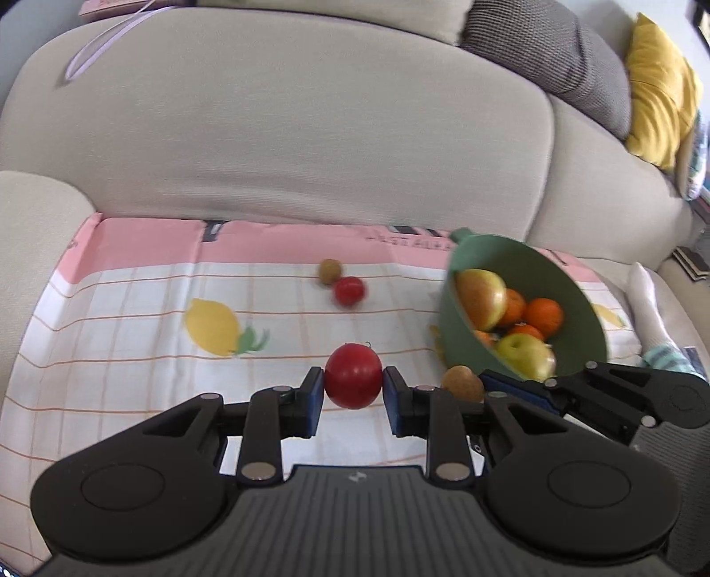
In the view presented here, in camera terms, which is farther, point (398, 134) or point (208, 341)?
point (398, 134)

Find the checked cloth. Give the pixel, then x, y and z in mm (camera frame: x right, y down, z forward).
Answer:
(133,319), at (-209, 22, 258)

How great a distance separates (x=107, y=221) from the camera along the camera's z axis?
0.358 m

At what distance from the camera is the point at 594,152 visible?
499 millimetres

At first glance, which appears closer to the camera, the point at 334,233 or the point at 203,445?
the point at 203,445

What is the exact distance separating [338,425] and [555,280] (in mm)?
286

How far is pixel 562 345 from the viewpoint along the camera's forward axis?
0.324 metres

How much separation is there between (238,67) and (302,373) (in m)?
0.364

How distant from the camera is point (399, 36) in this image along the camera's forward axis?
360 millimetres

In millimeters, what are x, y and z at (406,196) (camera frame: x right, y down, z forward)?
(72, -144, 459)

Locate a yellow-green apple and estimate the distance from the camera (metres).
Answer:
(526, 356), 0.253 metres

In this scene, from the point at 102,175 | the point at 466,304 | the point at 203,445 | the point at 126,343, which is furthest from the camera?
the point at 102,175

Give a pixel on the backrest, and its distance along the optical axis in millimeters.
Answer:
(284, 146), 381 millimeters

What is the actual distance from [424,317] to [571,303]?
0.178m

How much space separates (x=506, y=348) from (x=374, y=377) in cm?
17.5

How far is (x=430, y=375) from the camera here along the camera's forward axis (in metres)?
0.284

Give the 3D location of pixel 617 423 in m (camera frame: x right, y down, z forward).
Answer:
(0.116, 0.057, 0.105)

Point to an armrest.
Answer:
(35, 231)

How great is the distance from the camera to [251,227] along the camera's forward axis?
1.286ft

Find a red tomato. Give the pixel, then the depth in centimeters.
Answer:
(353, 375), 13.9 centimeters

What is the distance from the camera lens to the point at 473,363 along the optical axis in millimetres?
243

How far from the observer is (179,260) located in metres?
0.320

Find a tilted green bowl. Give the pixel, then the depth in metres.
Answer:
[572, 284], 0.321 metres
